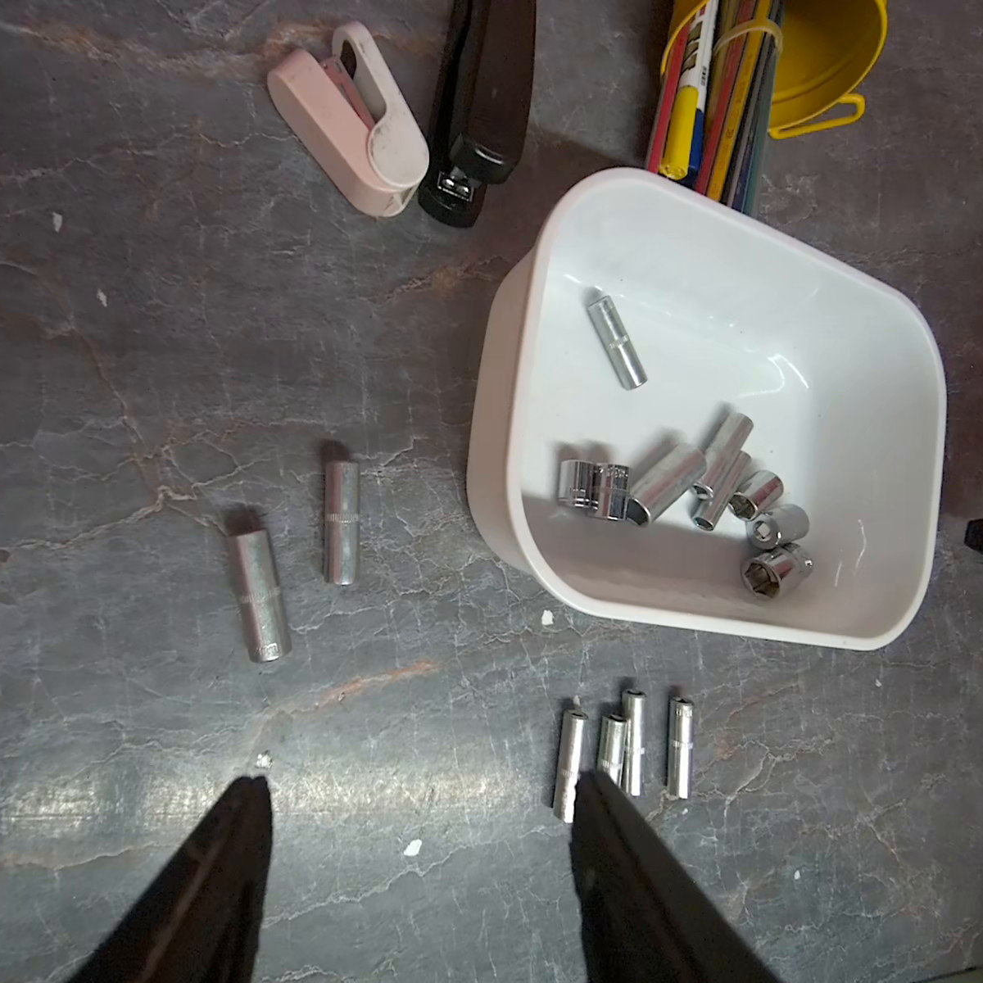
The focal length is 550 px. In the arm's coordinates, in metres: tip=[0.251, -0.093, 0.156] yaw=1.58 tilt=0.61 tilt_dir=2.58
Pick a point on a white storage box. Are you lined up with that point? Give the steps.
White storage box: pixel (745, 322)
Where the gripper would land, going straight down: (296, 626)
Error right in the picture ≈ 0.234 m
Error up in the picture ≈ 0.140 m
Picture right, in the arm's axes = (cos(yaw), sin(yaw)) = (cos(1.58), sin(1.58)) = (-0.009, 1.000)
Picture up, in the arm's axes = (-sin(yaw), cos(yaw)) = (-1.000, -0.009)
Move = error right * picture right + error up * picture up = 0.234 * (-0.009, 1.000) + 0.140 * (-1.000, -0.009) = (-0.142, 0.233) m
New position = tip + move = (0.251, -0.093) + (-0.142, 0.233) = (0.109, 0.140) m
Length of the move = sqrt((-0.142)^2 + 0.233^2) = 0.273 m
Lined up (within 0.02 m)? 0.273 >= 0.02, so no
